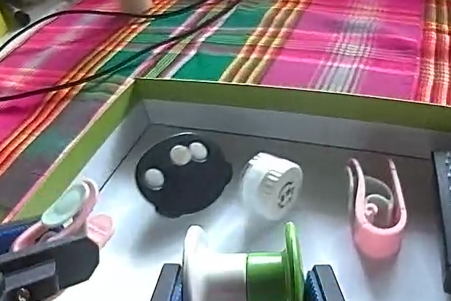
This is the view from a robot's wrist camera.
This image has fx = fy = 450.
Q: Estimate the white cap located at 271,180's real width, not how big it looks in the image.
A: 28 millimeters
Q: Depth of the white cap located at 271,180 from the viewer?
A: 189 millimeters
